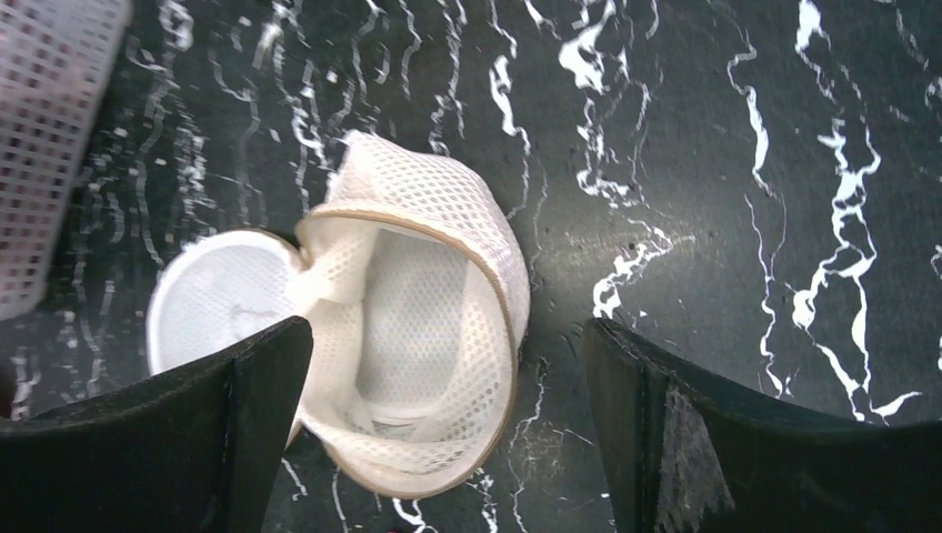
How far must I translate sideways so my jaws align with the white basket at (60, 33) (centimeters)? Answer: Around 27.3 centimeters to the left.
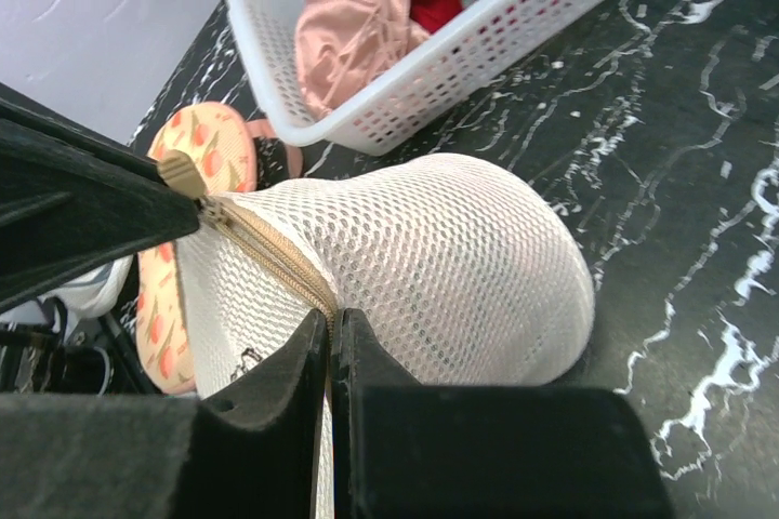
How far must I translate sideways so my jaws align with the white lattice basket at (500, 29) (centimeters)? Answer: Around 11.1 centimeters to the right.
